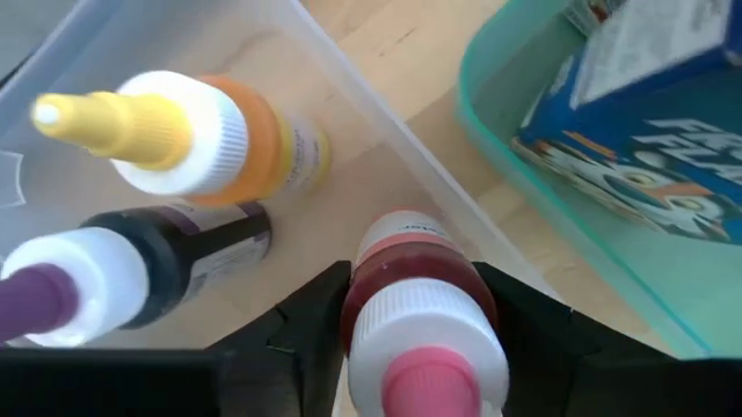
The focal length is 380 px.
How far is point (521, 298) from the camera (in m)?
0.080
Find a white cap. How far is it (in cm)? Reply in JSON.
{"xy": [91, 253], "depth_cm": 8.7}
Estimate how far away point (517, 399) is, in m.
0.076
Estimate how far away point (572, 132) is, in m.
0.102
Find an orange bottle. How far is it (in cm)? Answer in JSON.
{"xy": [199, 144], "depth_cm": 7.8}
